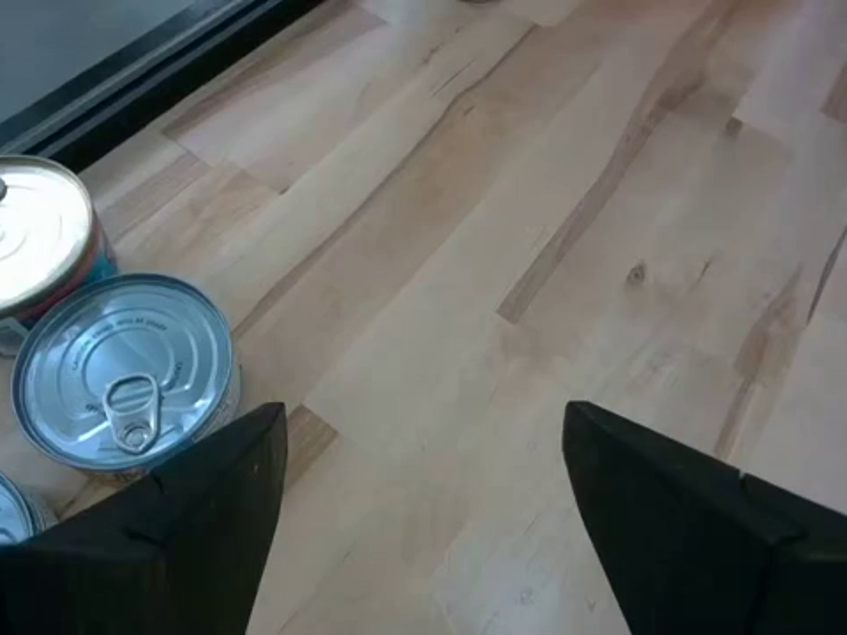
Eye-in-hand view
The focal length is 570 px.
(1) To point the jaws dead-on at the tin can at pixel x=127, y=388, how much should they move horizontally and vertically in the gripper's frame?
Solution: You'd move 0.108 metres to the left and 0.045 metres down.
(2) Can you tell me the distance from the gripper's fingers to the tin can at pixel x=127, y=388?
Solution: It's 0.157 metres.
